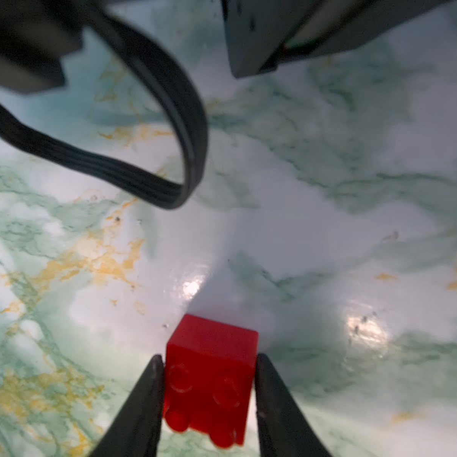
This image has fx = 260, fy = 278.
- the short red lego brick width, estimated: 2.8 centimetres.
- sensor-to-short red lego brick distance: 8.7 centimetres.
